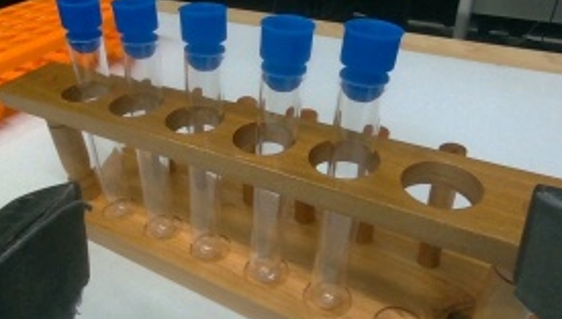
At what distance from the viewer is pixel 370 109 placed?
0.133 metres

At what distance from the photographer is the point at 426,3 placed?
6.936ft

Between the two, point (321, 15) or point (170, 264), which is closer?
point (170, 264)

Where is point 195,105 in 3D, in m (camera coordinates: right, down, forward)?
(-0.031, -0.020, 0.161)

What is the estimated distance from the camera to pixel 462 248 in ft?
0.388

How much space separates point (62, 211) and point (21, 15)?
43.2 centimetres

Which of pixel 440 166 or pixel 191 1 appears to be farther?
pixel 191 1

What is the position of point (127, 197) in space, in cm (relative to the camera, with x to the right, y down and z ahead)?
(-8.1, 2.0, 22.9)

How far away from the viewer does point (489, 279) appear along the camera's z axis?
0.138 meters

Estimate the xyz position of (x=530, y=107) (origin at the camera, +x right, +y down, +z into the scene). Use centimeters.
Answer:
(18.0, -3.7, 33.3)

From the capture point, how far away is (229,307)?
0.197m

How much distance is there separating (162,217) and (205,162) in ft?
0.231

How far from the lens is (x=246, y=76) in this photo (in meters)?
0.395

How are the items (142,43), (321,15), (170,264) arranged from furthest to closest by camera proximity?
(321,15) → (170,264) → (142,43)

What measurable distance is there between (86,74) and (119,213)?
0.080 meters

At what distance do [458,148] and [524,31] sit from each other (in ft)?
6.903

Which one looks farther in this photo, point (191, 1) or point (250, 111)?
point (191, 1)

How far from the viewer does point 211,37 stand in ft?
0.481

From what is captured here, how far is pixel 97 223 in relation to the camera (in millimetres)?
224

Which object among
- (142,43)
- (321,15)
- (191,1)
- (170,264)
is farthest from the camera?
(321,15)

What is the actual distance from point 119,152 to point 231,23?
1.121ft

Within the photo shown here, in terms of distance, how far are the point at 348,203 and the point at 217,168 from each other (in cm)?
4.7

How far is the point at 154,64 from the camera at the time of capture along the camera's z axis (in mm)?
171
